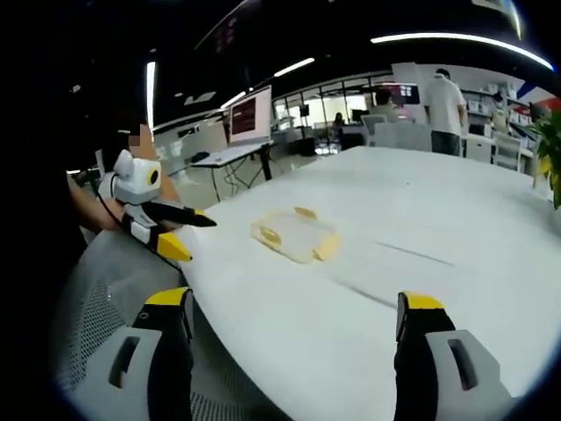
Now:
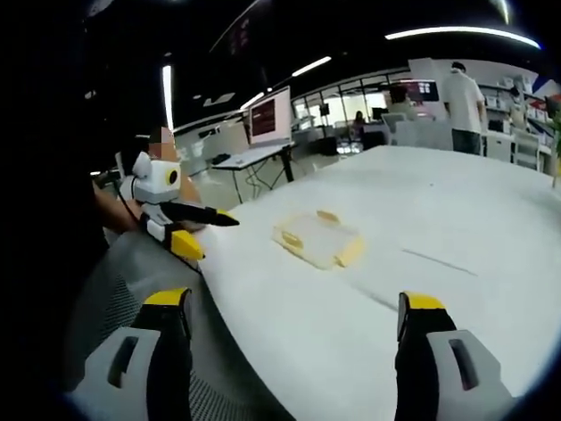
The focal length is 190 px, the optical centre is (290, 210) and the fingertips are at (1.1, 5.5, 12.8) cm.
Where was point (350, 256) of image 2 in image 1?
[328, 250]
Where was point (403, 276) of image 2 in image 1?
[382, 268]
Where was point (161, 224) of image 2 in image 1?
[146, 226]
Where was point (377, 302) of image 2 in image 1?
[358, 294]
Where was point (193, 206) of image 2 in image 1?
[173, 206]
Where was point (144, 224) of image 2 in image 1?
[128, 225]
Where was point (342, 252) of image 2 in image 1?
[319, 247]
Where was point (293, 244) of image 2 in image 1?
[272, 240]
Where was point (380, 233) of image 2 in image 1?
[357, 228]
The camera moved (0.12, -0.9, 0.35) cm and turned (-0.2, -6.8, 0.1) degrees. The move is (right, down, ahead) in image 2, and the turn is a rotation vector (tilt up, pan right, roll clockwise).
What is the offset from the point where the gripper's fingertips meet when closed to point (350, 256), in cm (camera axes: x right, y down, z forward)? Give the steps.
In image 1: (328, 250)
Lens distortion: small
With the camera's turn undone = (328, 250) rotated by (0.2, 6.8, -0.1) degrees = (352, 250)
Shift in y = 250 - 256 = -6 px, too small to triangulate
Estimated depth: about 28.6 cm
Right of the camera: about 9.7 cm
Down from the camera: about 7.4 cm
From the fingertips = (right, down, depth) - fingertips = (9.7, 7.4, 28.6) - (1.1, 5.5, 12.8) = (8.6, 1.9, 15.8) cm
Would the fingertips close on that exact spot? no
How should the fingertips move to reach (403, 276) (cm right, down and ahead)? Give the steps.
In image 1: (382, 268)
Lens distortion: too large to triangulate
Estimated depth: about 22.3 cm
Right of the camera: about 16.1 cm
Down from the camera: about 9.3 cm
From the fingertips = (right, down, depth) - fingertips = (16.1, 9.3, 22.3) - (1.1, 5.5, 12.8) = (15.0, 3.8, 9.5) cm
Would the fingertips close on that exact spot? no
